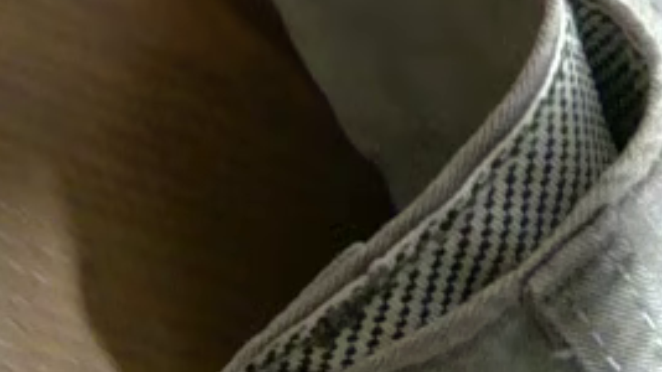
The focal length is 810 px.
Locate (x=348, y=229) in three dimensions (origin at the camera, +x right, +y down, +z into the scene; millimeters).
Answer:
(3, 9, 160)

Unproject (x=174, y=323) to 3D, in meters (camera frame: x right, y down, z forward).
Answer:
(-0.028, 0.025, 0.142)

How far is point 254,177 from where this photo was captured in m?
0.15

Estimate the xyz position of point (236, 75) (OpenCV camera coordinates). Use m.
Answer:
(-0.017, -0.020, 0.142)

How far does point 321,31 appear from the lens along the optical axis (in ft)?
0.45

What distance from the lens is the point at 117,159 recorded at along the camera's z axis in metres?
0.13

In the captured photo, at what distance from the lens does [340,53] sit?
13.9cm

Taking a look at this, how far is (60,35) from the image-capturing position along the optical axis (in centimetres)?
12.4

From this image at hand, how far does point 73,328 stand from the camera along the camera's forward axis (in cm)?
13.2

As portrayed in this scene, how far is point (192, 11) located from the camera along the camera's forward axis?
13.6 centimetres

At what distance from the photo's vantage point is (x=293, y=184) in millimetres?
152

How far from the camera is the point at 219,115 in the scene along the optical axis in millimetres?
141
